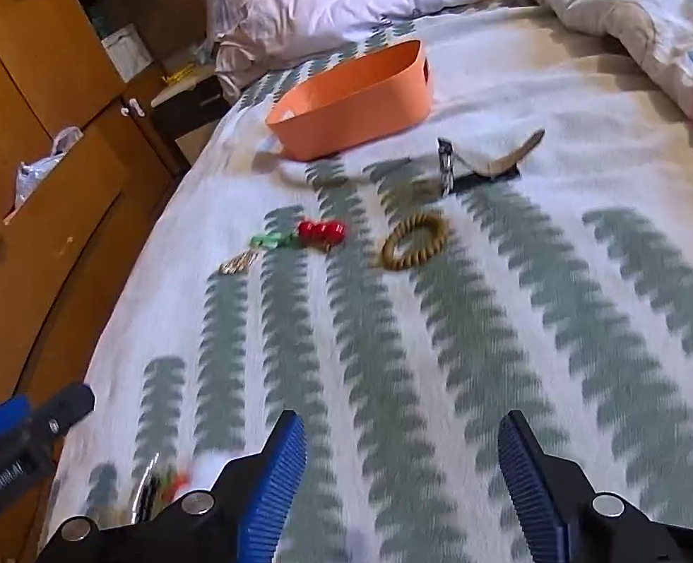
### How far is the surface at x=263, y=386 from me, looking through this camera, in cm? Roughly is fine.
30

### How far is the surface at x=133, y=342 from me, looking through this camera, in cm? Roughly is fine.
40

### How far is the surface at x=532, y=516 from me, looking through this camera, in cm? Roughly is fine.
8

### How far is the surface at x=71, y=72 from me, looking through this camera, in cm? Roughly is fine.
116

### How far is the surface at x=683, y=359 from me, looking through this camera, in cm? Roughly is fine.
17

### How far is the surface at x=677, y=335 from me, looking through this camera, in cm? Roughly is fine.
18

